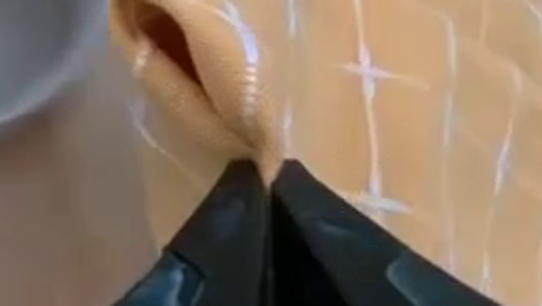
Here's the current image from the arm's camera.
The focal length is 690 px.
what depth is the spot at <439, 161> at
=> The estimated depth of the spot at <439, 161> from the camera is 18.6cm.
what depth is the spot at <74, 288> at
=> The estimated depth of the spot at <74, 288> from the camera is 25.7cm.
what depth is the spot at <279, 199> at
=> The estimated depth of the spot at <279, 199> from the camera is 9.2cm.
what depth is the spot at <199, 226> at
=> The estimated depth of the spot at <199, 226> from the camera is 8.1cm.
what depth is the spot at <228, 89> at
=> The estimated depth of the spot at <228, 89> from the camera is 11.1cm.
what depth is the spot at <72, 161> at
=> The estimated depth of the spot at <72, 161> from the camera is 26.3cm.
